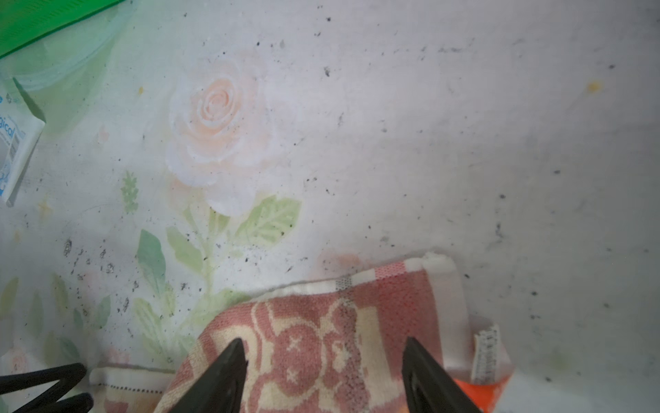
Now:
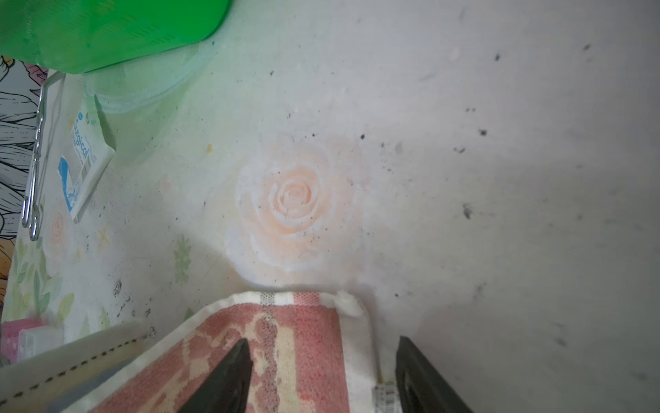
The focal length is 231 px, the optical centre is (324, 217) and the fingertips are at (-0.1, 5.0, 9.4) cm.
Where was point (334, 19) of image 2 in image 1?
out of view
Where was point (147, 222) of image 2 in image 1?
[90, 174]
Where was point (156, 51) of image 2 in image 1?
[74, 18]
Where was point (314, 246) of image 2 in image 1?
[236, 134]
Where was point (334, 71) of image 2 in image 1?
[232, 2]
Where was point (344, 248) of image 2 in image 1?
[257, 127]
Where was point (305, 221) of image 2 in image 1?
[227, 118]
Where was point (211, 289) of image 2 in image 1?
[160, 204]
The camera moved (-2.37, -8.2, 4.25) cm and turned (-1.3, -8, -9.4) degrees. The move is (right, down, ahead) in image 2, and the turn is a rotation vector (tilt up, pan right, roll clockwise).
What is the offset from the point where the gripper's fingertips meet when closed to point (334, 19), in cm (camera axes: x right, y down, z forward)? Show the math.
Same point in image 1: out of view, so can't triangulate
Depth by eye: about 13.0 cm
Right of the camera: about 0.6 cm
Down from the camera: about -10.5 cm
From the fingertips = (right, down, depth) - fingertips = (0.6, -10.5, 13.0) - (-0.1, 5.0, 9.4) = (0.7, -15.5, 3.6) cm
Between the fingers? no
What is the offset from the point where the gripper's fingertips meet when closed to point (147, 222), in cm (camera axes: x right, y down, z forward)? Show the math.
Same point in image 1: (90, 174)
Lens distortion: small
With the camera's turn undone = (90, 174) rotated by (1.3, 8, 9.4) degrees = (155, 143)
Parallax in y = 143 - 222 = -79 px
Pixels from centre = 143 - 217 = -74 px
Depth = (focal length * move down - pixels from centre * move ahead) / parallax = (231 * (-8.2) - (-74) * 4.25) / (-79) = (-1894.2 - (-314.5)) / (-79) = -1579.7 / (-79) = 20.0 cm
Right of the camera = (x - centre x) * depth / focal length = (147 - 324) * 20.0 / 231 = -15.3 cm
Down from the camera = (y - centre y) * depth / focal length = (222 - 217) * 20.0 / 231 = 0.4 cm
From the fingertips = (right, down, depth) - fingertips = (-15.3, 0.4, 20.0) - (-0.1, 5.0, 9.4) = (-15.2, -4.6, 10.6) cm
Between the fingers? no
